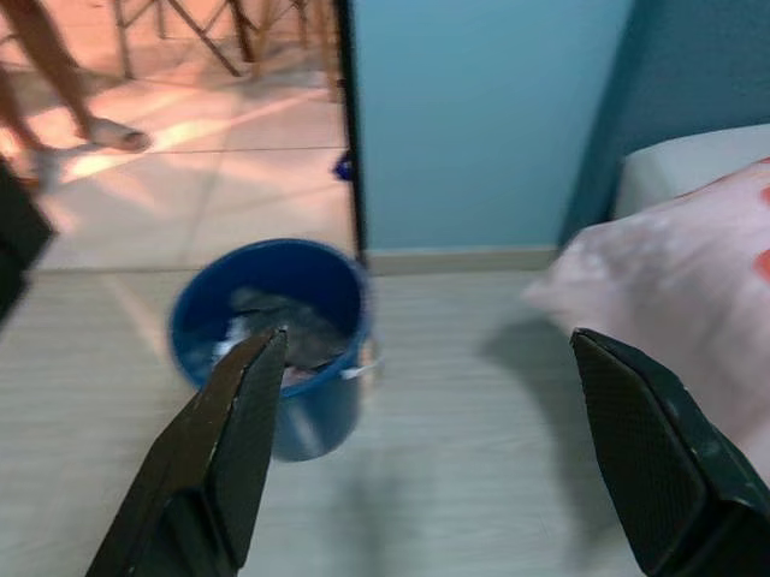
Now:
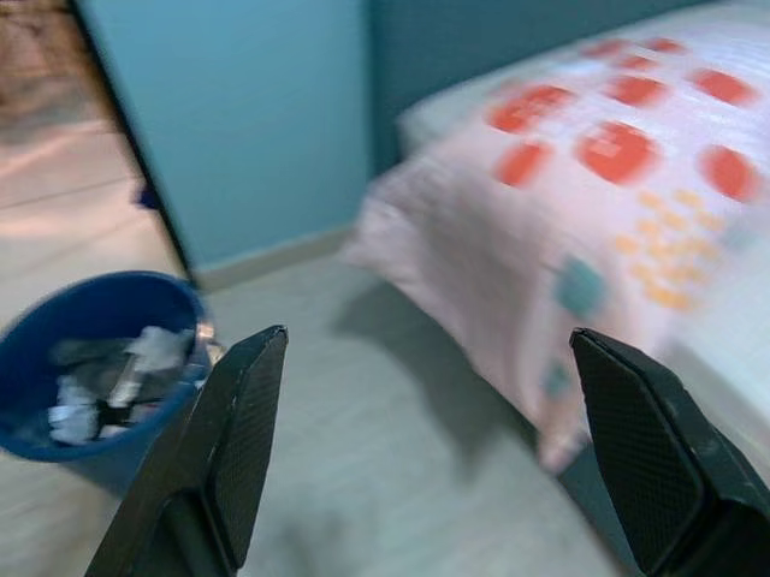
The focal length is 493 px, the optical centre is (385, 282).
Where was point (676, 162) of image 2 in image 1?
out of view
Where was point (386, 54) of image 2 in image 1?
[638, 84]
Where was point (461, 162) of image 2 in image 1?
[709, 236]
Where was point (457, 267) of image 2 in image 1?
[660, 350]
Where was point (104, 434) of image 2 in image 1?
hidden
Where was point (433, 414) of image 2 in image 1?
[563, 481]
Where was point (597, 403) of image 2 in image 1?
on the gripper
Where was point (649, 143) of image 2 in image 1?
out of view
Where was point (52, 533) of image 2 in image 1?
hidden
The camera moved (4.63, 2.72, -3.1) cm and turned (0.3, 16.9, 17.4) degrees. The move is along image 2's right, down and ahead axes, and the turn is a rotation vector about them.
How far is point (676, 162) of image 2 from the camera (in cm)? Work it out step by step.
Same point in image 1: out of view, so can't triangulate
Depth ~ 44.6 cm
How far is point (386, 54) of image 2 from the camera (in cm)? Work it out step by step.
Same point in image 1: (638, 84)
Lens distortion: small
Corrected for the turn = (638, 84) rotated by (-0.3, -16.9, -17.4) degrees = (414, 62)
Parallax in x = 414 - 386 = 28 px
Pixels from centre = 414 - 385 = 29 px
Depth = (focal length * move right - pixels from centre * move ahead) / parallax = (493 * 4.63 - 29 * (-3.1)) / 28 = (2282.59 - (-89.9)) / 28 = 2372.49 / 28 = 84.7 cm
